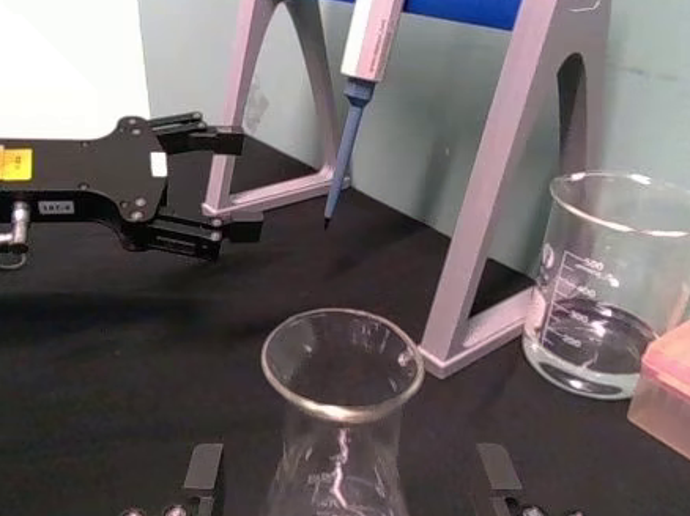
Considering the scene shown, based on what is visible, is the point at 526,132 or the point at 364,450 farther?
the point at 526,132

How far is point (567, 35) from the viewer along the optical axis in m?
0.34

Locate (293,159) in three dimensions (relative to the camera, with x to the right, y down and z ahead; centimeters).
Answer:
(-6.2, -11.8, 74.8)

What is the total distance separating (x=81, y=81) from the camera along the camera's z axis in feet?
3.30

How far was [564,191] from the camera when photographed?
1.305 feet

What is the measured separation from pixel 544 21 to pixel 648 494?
0.822 ft

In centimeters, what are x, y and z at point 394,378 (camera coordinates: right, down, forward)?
(1.5, 3.6, 18.7)

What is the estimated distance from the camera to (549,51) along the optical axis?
0.33 m

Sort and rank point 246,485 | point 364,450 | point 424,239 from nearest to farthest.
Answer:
point 364,450 < point 246,485 < point 424,239

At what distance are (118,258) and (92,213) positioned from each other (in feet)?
0.60

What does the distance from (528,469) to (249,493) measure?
0.484ft

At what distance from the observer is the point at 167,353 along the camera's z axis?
0.40 metres

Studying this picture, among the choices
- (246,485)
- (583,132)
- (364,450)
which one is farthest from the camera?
(583,132)

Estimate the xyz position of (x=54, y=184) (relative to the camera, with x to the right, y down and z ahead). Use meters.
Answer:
(-0.154, -0.039, 0.322)

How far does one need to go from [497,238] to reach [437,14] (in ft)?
0.71

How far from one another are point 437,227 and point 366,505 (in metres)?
0.44

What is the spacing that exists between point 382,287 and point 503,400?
0.14 metres

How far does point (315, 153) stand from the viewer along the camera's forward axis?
0.72 meters

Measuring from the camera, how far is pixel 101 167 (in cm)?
33.8

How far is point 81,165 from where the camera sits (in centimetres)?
33.5

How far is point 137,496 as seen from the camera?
300 millimetres

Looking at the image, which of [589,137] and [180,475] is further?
[589,137]
